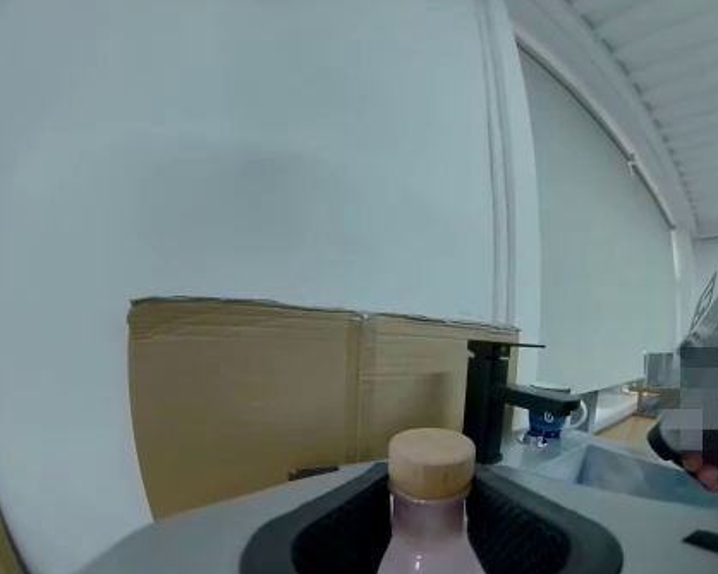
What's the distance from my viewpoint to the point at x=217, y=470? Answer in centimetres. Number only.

27.3

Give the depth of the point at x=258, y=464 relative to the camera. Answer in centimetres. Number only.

28.6

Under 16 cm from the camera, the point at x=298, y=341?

no

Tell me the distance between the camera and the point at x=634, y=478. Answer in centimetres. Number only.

17.7

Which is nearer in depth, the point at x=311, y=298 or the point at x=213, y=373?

point at x=213, y=373

